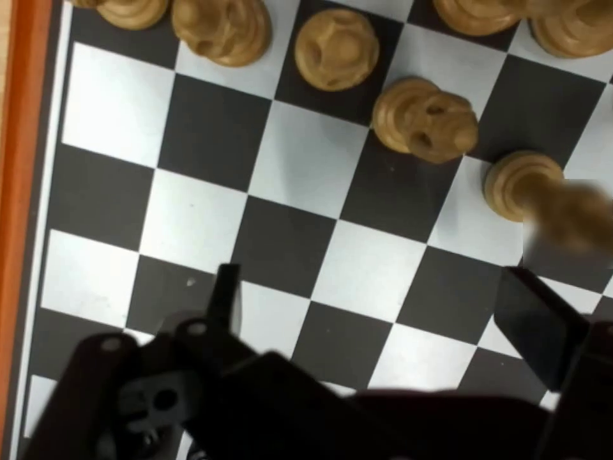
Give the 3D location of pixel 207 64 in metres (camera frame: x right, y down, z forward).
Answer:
(-0.038, -0.063, 0.178)

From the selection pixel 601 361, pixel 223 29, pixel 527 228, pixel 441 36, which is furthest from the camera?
pixel 527 228

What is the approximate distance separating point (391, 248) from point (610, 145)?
0.092 m

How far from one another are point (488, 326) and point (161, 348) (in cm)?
15.5

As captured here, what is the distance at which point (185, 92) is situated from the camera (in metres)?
0.182

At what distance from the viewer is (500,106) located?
0.600 feet

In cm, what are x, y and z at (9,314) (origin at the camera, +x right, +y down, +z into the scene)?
(-14.5, 4.1, 22.2)

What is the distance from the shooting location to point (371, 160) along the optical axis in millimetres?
190

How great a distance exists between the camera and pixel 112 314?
0.214 metres

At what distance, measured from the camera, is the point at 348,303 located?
211mm

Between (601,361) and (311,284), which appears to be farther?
(311,284)

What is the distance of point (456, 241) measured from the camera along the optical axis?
0.201 metres

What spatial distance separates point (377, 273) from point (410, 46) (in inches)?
3.64

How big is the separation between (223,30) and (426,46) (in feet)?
0.276

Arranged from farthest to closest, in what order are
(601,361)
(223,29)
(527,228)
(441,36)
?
(527,228), (441,36), (223,29), (601,361)

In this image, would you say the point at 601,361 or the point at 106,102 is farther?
the point at 106,102

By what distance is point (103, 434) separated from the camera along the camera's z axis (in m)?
0.080

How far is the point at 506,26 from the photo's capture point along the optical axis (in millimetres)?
167

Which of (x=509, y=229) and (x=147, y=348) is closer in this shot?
(x=147, y=348)

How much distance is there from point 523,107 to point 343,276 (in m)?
0.098

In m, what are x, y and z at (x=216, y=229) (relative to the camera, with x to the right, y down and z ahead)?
(-0.039, 0.000, 0.200)

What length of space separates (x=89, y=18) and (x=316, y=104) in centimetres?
9.1

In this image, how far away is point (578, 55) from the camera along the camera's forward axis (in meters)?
0.170
